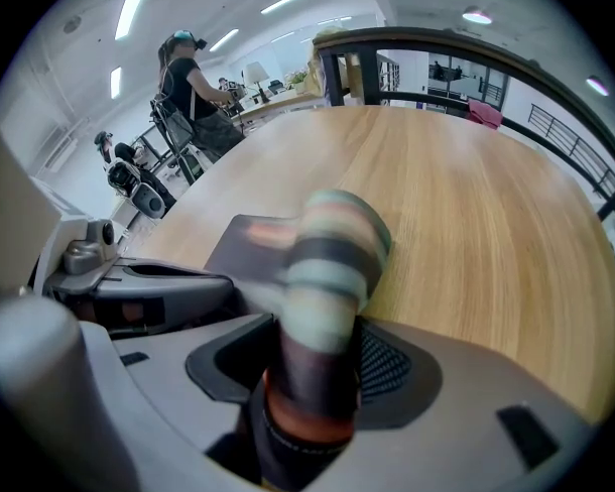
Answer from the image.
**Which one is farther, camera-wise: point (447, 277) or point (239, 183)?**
Point (239, 183).

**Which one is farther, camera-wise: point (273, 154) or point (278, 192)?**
Point (273, 154).

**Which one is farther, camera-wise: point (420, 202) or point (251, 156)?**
Point (251, 156).

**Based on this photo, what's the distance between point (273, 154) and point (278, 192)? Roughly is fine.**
14 cm.

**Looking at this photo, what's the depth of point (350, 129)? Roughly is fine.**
27 cm.

